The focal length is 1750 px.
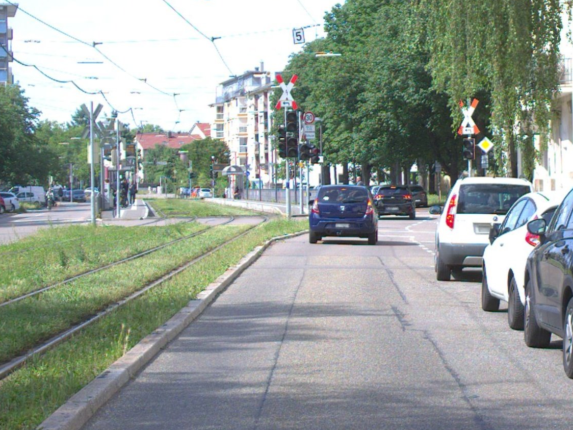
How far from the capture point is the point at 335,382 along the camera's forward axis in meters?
13.2

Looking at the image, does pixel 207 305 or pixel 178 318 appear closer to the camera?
pixel 178 318

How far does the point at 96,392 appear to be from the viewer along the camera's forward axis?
477 inches

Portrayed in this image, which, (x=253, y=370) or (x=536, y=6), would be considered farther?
(x=536, y=6)

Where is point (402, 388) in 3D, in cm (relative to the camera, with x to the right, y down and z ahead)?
(86, 127, 1283)

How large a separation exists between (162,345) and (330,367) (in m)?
1.83

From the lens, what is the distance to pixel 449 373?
46.0ft

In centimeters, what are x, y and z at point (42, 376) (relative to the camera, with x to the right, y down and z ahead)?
(-186, 122, 1335)

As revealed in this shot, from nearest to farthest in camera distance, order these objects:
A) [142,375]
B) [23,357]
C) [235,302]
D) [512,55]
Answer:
[142,375] → [23,357] → [235,302] → [512,55]

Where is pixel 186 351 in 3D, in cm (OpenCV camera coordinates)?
(-89, 121, 1561)

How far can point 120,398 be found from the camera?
11929 mm

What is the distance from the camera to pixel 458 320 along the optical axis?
1942cm

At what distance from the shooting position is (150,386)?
12.9 m

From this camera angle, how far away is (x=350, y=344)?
16321mm

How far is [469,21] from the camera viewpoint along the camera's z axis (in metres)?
37.8

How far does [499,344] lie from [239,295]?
7157 millimetres

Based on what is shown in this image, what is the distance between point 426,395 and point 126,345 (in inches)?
159

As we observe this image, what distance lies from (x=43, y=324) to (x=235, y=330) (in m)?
1.99

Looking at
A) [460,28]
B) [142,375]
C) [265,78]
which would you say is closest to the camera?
[142,375]

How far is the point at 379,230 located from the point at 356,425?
32.5 m

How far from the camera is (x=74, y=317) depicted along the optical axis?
19073 mm

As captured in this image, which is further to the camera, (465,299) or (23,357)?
(465,299)

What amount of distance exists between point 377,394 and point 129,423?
87.8 inches
